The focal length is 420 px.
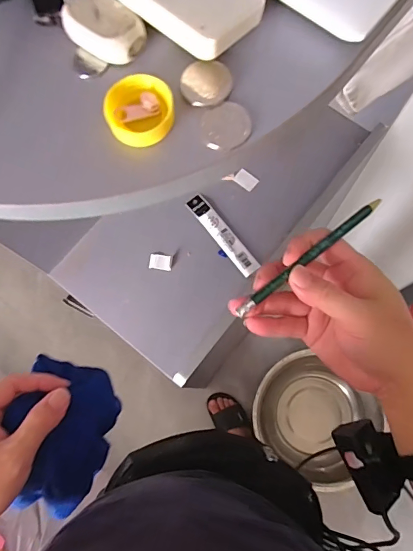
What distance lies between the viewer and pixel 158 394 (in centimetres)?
128.1

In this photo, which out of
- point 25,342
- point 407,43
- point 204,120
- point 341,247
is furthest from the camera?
point 25,342

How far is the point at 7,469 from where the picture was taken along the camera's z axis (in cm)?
31.0

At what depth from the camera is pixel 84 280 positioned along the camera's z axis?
0.663 metres

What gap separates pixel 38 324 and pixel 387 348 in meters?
1.341

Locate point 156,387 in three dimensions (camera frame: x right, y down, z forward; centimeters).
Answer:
(-15.6, 34.6, 129.0)

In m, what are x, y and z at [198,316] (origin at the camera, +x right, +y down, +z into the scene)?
(-0.013, 0.063, 0.644)

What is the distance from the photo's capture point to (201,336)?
63.5 cm

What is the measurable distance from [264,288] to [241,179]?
43.0 centimetres

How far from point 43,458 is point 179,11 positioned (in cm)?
32.5

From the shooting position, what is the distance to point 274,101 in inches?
7.98

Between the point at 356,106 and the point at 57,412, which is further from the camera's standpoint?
the point at 356,106

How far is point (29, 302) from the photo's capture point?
56.74 inches

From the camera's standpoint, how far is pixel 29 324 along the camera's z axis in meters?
1.434

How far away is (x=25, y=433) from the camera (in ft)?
1.056

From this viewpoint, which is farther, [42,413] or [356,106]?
[356,106]

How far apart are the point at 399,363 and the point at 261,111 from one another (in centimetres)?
20.3

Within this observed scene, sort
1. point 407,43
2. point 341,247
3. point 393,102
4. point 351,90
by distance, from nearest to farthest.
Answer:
point 341,247, point 407,43, point 351,90, point 393,102

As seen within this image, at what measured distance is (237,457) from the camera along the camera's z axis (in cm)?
47.6

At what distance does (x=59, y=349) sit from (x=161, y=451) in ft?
3.268

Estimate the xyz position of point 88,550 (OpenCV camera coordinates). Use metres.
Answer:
(-0.089, 0.209, 0.313)

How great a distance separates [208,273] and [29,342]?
100.0cm
